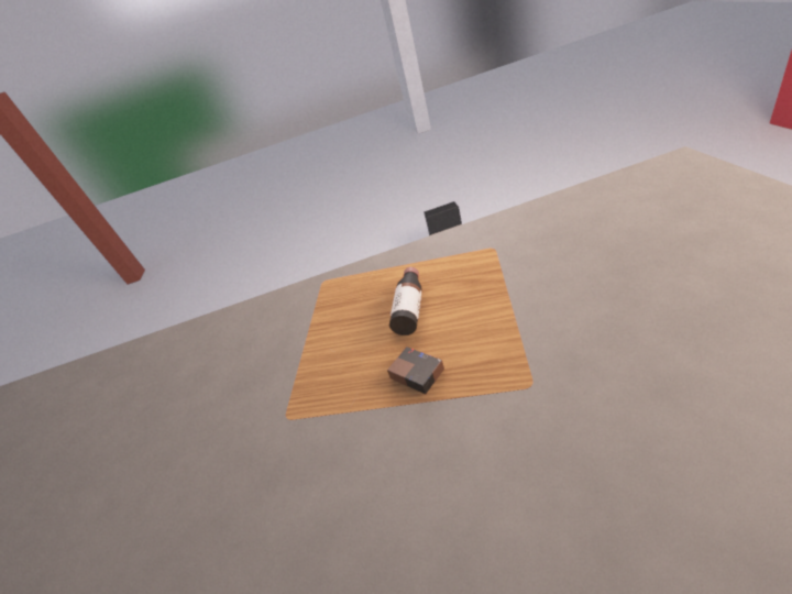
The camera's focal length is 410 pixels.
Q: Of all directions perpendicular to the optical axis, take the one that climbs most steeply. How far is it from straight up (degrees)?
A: 38
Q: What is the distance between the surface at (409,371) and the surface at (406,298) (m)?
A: 0.14
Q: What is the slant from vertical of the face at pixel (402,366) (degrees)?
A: 90
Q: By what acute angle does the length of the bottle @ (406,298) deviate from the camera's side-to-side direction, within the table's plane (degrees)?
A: 82
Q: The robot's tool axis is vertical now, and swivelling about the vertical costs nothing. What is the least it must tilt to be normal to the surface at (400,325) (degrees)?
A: 90
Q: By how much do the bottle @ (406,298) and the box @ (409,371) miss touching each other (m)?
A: 0.05
